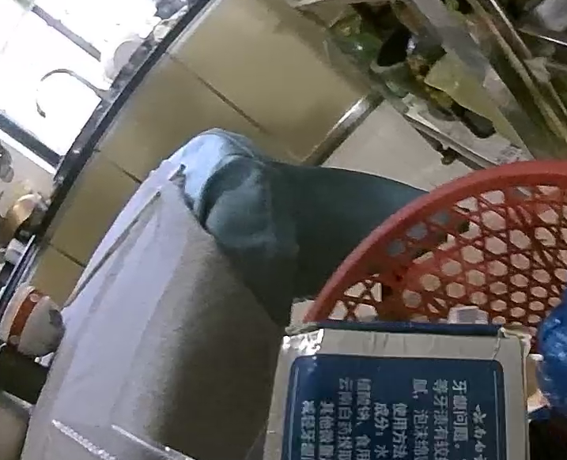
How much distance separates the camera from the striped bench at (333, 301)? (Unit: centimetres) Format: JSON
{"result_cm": null}
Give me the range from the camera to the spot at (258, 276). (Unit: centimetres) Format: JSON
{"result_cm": 36.2}
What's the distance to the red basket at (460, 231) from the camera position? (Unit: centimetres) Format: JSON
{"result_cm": 26.6}
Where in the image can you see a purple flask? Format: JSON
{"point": null}
